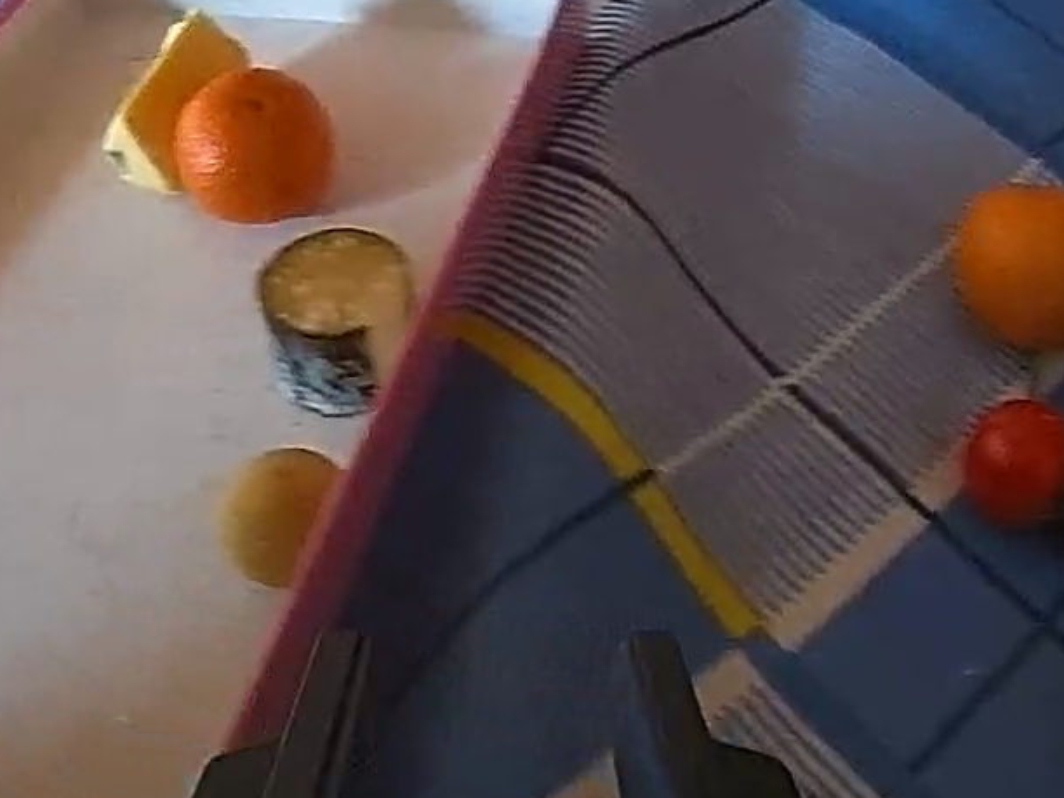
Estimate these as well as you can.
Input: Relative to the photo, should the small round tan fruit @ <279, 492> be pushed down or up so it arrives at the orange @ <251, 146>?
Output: up
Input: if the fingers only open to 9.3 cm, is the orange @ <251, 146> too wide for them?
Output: No.
